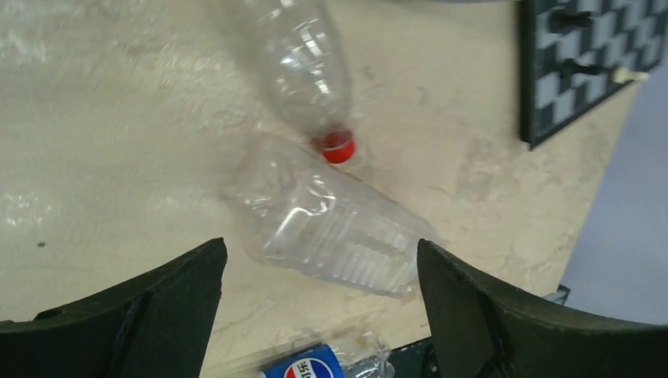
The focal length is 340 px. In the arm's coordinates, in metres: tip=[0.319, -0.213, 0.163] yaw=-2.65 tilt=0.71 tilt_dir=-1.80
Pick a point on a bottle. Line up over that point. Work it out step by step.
Bottle: at (300, 54)
Going straight down, the gripper lands at: (234, 169)
Gap right in the picture ≈ 0.057 m
Gap up in the picture ≈ 0.087 m
Picture right, in the arm's axes = (cos(yaw), sin(yaw)) = (cos(-2.65), sin(-2.65)) = (-0.882, -0.472)
Picture up, in the arm's axes = (-sin(yaw), cos(yaw)) = (0.472, -0.882)
Move = gap right × picture right + gap up × picture up = 0.057 × (-0.882, -0.472) + 0.087 × (0.472, -0.882) = (-0.009, -0.104) m
Target = tip + move = (0.319, -0.213) + (-0.009, -0.104) = (0.310, -0.317) m
Length of the move = √((-0.009)² + (-0.104)²) = 0.104 m
Lined up to begin with (within 0.02 m)? 0.104 ≥ 0.02, so no
